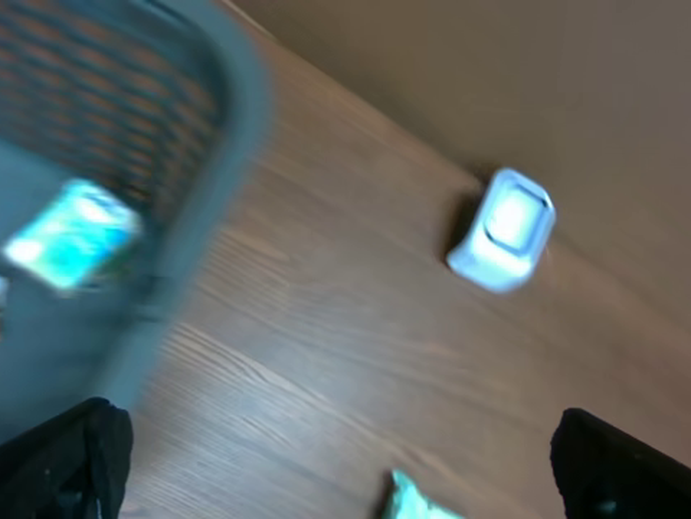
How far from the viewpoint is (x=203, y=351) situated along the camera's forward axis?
1.555 ft

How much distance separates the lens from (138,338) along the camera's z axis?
0.200m

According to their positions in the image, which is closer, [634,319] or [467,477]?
[467,477]

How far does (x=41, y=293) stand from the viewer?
16.00 inches

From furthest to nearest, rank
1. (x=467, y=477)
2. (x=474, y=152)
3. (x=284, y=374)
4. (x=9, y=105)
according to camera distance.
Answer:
(x=474, y=152), (x=467, y=477), (x=284, y=374), (x=9, y=105)

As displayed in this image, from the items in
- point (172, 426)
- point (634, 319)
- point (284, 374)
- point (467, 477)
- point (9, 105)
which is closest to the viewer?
point (9, 105)

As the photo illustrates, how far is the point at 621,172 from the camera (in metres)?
0.574

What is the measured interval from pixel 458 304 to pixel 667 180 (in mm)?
284

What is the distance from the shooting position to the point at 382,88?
0.633 metres

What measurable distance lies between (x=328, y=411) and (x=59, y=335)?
10.70 inches

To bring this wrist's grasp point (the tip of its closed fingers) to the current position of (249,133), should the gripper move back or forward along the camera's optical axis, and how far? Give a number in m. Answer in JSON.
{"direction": "forward", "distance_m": 0.145}

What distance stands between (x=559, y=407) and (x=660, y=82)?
0.401 metres

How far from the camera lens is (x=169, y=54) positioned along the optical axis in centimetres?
27.6

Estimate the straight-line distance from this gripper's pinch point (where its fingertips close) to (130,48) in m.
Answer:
0.280

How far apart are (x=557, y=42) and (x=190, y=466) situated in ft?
1.828

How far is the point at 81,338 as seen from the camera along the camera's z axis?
1.341ft

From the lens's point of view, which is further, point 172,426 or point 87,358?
point 172,426

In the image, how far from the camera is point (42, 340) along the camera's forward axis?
397 mm

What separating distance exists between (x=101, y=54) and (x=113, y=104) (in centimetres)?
4.5

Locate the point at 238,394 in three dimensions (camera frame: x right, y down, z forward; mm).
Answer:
(-110, 138, 475)

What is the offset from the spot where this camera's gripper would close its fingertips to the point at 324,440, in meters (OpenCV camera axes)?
(-0.020, 0.158, 0.399)

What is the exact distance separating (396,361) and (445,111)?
329 mm

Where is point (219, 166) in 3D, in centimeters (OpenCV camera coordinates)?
(-6.2, -4.6, 23.0)

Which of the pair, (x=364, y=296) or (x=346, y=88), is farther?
(x=346, y=88)

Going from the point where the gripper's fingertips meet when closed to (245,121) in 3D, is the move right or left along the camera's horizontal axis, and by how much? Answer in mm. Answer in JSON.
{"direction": "left", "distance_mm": 49}

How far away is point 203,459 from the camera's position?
44.6 cm

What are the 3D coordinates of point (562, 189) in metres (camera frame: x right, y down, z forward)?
(0.294, -0.095, 0.639)
